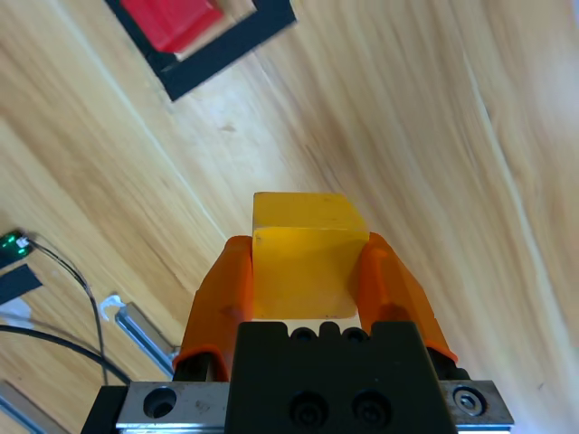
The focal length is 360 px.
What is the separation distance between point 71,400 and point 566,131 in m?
0.53

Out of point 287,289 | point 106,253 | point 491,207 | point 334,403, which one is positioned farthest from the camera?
point 106,253

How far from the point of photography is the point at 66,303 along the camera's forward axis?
0.33 meters

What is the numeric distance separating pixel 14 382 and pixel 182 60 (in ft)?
1.25

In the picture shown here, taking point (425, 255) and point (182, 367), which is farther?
point (425, 255)

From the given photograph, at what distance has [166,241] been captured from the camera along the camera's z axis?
0.30 metres

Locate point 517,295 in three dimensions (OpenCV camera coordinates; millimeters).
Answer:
(199, 62, 306)

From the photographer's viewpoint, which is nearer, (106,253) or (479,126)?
(479,126)

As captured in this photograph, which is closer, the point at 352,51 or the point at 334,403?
the point at 334,403

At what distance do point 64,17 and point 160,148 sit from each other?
0.10m

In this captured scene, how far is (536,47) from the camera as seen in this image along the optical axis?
228mm

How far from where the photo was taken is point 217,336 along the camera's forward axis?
9.1 centimetres

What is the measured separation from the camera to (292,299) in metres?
0.14

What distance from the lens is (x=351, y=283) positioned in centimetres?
13.5

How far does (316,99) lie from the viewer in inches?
9.78

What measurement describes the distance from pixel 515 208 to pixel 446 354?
0.23m

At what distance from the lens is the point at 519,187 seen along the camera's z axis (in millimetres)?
267

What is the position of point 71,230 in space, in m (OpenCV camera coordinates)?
(-0.186, 0.005, 0.299)

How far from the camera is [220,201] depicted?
28.3 centimetres

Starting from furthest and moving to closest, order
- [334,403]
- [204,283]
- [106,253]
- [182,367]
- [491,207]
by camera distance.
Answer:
[106,253] → [491,207] → [204,283] → [182,367] → [334,403]

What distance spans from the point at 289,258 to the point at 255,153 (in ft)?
0.51

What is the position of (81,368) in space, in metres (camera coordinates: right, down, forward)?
(-0.215, 0.149, 0.364)

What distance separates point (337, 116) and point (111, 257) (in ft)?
0.74
